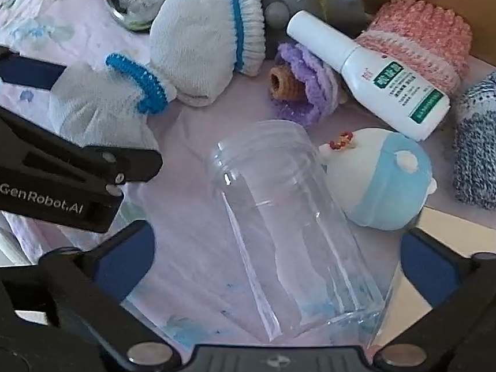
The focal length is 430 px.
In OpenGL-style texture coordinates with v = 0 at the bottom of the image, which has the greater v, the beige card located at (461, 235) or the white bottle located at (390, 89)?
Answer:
the white bottle
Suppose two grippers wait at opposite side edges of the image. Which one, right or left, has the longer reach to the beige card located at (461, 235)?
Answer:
left
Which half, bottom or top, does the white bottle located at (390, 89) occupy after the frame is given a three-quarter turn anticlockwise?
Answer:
bottom
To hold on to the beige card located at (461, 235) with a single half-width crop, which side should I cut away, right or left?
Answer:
left
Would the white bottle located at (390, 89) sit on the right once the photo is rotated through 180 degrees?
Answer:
no
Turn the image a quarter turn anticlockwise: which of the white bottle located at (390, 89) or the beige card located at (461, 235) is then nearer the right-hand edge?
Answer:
the beige card
